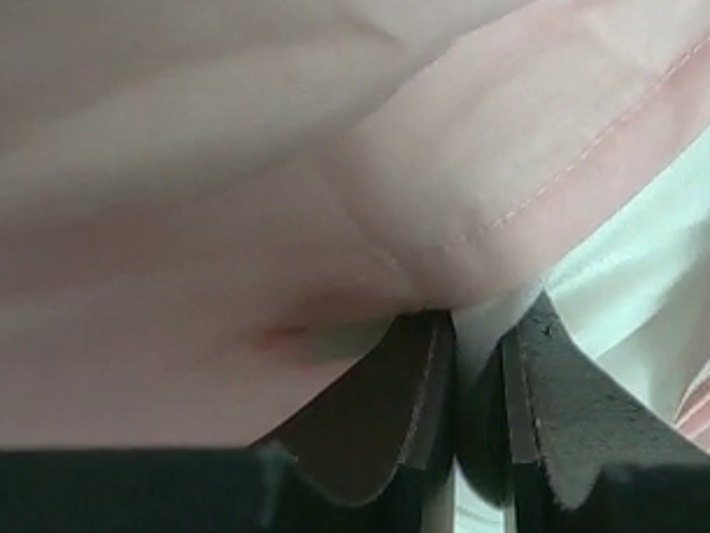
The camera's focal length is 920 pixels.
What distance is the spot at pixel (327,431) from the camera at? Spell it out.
Eighty-five millimetres.

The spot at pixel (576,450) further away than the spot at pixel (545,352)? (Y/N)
N.

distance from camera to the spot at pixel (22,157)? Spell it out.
One hundred fifteen millimetres.

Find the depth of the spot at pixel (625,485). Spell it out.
Thirty-four millimetres.

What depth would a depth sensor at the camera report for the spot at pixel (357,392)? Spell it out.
Ninety-six millimetres.

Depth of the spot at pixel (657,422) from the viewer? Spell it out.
Eighty-four millimetres.

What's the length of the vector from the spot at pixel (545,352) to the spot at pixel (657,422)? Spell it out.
Twenty-one millimetres.

